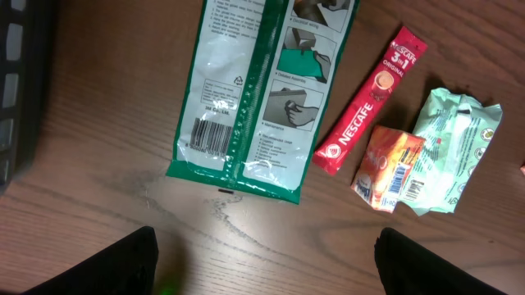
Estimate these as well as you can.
Input: Someone who gets it right says the green packet @ (456, 125) is on which side of the gripper in the camera view, left or right?
Output: Right.
Input: Does hugging the right side of the frame give more or less clearance from the green packet @ (456, 125) than hugging the left side?
Output: Less.
